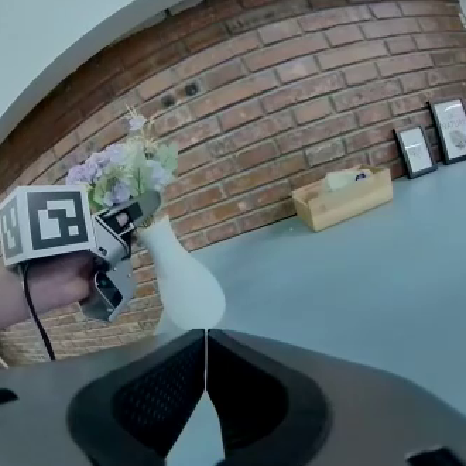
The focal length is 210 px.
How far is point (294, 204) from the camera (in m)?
0.599
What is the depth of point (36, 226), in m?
0.155
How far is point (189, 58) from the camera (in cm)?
49.4
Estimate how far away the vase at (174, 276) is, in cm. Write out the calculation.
True span ≈ 7.8 cm
Edge pixels: (157, 282), (204, 266)
Span in pixels = √((204 − 157)² + (282 − 266)²) = 50 px
Distance = focal length × true span / span in pixels = 210 × 7.8 / 50 = 32.8 cm
